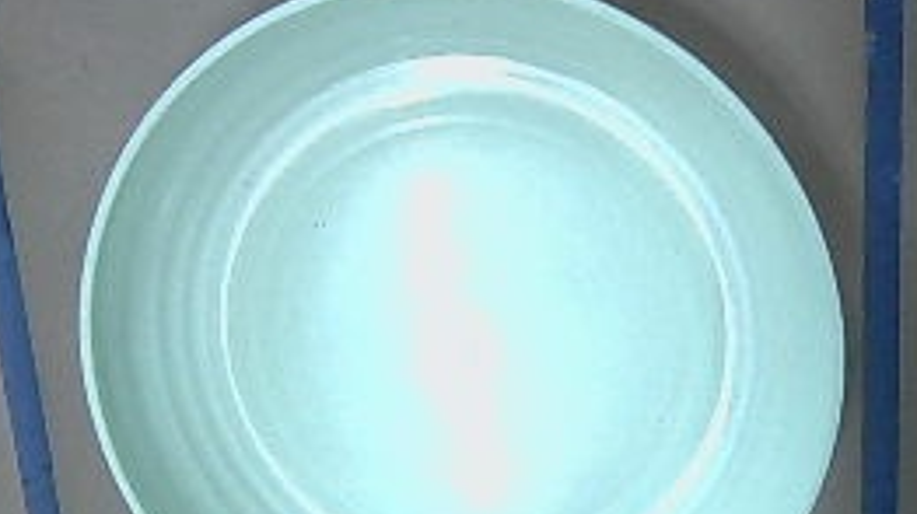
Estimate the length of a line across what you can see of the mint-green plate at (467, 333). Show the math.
Real size ~ 19.5 cm
Opposite edges: (85, 340), (841, 340)
Size in pixels = 841 - 85 = 756 px
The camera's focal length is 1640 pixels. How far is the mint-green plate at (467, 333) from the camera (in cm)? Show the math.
Distance = focal length * real size / size in pixels = 1640 * 19.5 / 756 = 42.3 cm
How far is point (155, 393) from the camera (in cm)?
43.5
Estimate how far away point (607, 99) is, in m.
0.406
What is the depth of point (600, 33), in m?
0.392
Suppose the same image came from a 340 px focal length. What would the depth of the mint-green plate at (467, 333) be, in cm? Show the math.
Distance = focal length * real size / size in pixels = 340 * 19.5 / 756 = 8.8 cm
